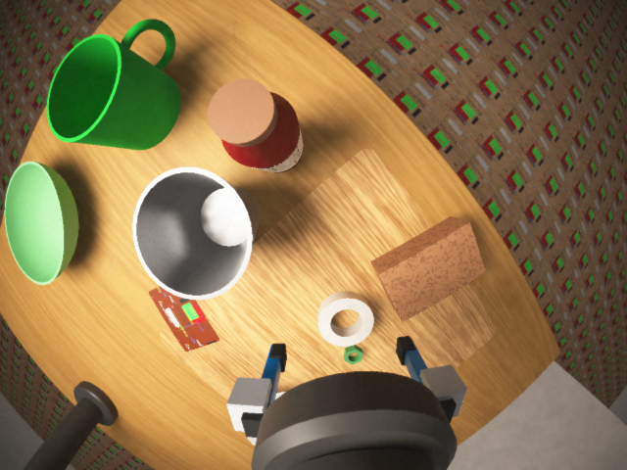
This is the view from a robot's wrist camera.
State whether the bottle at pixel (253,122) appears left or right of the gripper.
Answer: left
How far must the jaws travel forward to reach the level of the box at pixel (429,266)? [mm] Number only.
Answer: 65
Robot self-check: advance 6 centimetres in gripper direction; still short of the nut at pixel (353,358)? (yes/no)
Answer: yes
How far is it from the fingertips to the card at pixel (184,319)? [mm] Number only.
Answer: 198
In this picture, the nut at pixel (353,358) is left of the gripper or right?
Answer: right
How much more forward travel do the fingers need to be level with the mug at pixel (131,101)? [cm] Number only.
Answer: 1.7
